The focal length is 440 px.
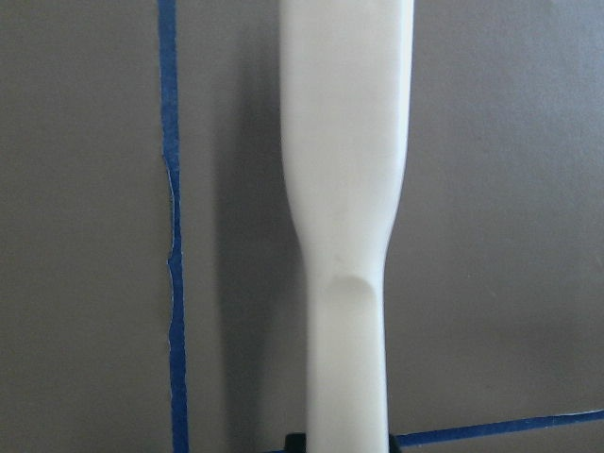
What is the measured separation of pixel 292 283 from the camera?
0.948ft

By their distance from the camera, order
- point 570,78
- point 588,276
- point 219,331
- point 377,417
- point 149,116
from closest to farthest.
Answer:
point 377,417 < point 149,116 < point 219,331 < point 570,78 < point 588,276

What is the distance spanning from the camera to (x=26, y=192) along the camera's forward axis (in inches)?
9.85

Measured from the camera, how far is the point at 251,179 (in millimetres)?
274

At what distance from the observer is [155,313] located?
27.4cm

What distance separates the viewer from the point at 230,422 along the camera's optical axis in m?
0.295

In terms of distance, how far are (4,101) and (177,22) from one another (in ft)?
0.348

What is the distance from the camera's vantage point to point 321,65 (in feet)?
0.569

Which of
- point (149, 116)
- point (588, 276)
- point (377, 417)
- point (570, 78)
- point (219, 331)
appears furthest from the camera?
point (588, 276)

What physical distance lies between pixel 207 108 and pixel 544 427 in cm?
35.1

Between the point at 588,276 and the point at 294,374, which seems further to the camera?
the point at 588,276

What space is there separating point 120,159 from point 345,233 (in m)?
0.156

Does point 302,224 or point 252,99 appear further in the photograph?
point 252,99

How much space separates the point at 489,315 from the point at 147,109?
274 millimetres

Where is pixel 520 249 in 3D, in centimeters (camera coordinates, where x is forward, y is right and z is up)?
(32.0, 15.9, -1.8)

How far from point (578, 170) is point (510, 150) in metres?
0.059

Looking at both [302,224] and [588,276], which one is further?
[588,276]

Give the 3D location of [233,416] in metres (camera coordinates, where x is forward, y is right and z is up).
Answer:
(0.294, -0.047, -0.129)

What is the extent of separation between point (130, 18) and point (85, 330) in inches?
7.36

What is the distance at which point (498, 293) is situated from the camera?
0.321 metres

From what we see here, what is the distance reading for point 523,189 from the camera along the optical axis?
1.025 feet

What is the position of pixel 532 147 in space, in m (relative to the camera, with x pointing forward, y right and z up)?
(0.309, 0.163, 0.055)

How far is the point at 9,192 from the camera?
248 mm
